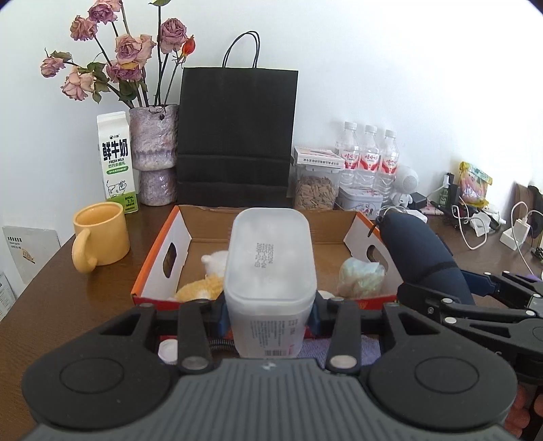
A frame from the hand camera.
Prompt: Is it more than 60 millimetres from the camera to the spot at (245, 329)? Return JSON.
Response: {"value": true}

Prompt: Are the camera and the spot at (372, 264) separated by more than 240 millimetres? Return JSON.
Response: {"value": true}

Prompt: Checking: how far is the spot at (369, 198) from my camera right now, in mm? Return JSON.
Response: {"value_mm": 578}

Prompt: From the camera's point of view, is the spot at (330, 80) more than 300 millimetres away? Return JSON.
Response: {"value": true}

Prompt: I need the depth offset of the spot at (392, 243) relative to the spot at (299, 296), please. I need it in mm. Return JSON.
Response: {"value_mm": 99}

